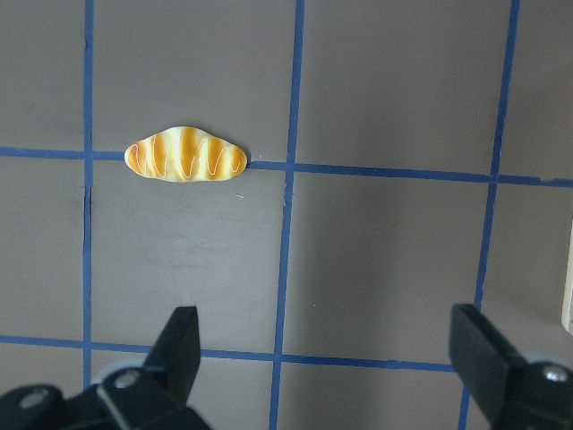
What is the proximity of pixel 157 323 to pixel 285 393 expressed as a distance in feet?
0.579

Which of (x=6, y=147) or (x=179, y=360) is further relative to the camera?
(x=6, y=147)

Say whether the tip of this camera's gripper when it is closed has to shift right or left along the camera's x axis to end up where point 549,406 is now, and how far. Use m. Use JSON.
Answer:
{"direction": "right", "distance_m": 0.041}

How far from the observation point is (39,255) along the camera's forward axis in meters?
0.491

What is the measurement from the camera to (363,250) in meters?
0.483

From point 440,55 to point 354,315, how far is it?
12.07 inches

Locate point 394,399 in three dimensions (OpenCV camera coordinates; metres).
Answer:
(0.122, 0.226, 0.509)

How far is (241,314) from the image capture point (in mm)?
497

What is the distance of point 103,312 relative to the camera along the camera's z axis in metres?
0.500

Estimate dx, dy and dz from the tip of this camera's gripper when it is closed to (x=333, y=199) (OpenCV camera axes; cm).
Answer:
(3.4, -5.5, 31.6)

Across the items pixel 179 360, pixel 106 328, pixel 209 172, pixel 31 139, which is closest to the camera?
pixel 179 360

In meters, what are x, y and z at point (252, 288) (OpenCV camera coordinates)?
(-0.049, 0.087, 0.492)

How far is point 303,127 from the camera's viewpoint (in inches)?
18.29

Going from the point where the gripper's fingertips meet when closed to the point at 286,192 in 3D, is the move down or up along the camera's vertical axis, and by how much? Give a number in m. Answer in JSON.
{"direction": "up", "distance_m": 0.063}

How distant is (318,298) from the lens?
493 mm

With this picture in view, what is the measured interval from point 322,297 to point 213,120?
0.238m

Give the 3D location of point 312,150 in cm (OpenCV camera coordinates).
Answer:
(2.1, -7.0, 46.8)

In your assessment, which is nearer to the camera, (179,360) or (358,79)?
(179,360)

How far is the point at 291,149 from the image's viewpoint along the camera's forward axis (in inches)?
18.42

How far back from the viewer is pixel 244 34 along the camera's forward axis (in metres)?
0.452

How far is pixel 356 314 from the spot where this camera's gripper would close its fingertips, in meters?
0.351

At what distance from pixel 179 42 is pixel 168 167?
0.139 m

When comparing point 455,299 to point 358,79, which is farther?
point 455,299

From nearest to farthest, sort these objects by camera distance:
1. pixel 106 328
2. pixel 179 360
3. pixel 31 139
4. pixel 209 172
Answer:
pixel 179 360 → pixel 209 172 → pixel 31 139 → pixel 106 328

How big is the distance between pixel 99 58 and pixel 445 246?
1.443 ft

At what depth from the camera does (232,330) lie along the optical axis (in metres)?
0.500

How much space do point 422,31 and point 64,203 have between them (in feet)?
1.451
